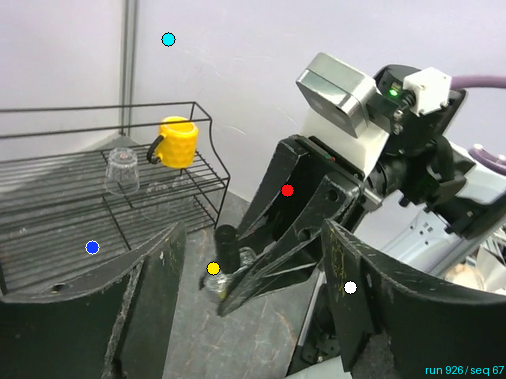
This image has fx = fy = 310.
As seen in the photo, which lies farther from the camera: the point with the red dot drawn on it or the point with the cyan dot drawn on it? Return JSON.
{"estimate": "point with the cyan dot drawn on it"}
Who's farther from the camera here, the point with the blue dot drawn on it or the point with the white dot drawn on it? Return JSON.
{"estimate": "point with the blue dot drawn on it"}
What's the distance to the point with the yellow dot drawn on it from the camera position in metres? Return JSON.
{"estimate_m": 0.211}
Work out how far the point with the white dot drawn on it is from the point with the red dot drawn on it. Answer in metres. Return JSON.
{"estimate_m": 0.119}
